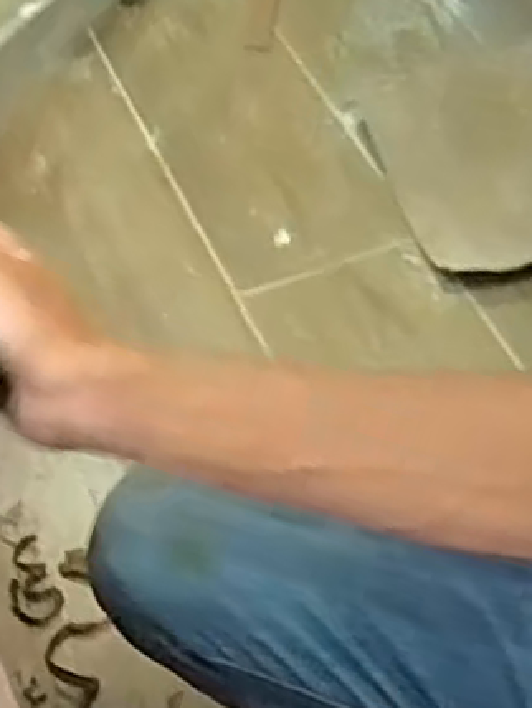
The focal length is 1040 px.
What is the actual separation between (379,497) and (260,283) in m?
0.65

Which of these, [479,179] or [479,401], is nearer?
[479,401]

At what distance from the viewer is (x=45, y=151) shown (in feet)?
3.76

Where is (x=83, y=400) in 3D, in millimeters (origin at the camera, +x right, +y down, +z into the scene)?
(-77, 19, 429)

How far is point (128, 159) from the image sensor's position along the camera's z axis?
117.8 cm

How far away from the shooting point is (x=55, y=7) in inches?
46.45

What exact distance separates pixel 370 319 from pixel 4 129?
459mm

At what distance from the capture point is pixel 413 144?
1144mm

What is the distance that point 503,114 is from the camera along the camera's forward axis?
3.756 feet

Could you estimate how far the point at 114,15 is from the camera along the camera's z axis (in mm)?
1264

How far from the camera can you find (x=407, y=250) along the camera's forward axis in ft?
3.50

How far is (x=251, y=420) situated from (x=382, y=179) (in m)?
0.74

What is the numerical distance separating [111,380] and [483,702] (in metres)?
0.23

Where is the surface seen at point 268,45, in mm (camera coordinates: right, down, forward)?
(-1, -369, 1281)

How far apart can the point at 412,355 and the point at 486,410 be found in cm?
61.7

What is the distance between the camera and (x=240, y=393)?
43.5 centimetres

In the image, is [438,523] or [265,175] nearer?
[438,523]

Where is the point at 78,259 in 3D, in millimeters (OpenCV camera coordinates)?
(-197, -98, 1076)

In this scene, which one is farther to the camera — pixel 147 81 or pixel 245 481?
pixel 147 81

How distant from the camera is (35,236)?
3.542 ft

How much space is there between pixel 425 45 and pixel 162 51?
0.987ft
